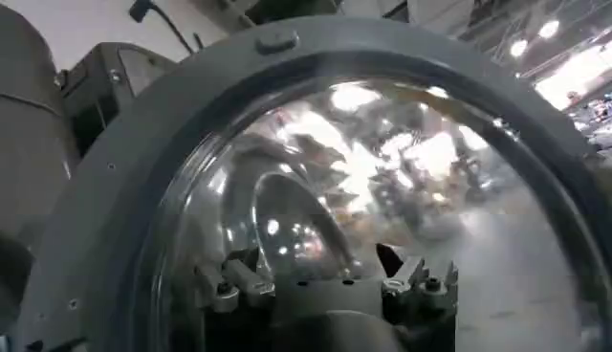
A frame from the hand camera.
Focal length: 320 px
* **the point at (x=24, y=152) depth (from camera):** 0.35 metres
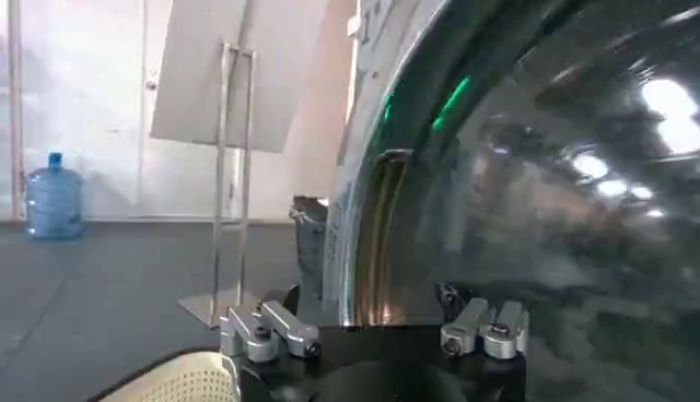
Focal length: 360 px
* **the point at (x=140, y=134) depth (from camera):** 2.64 metres
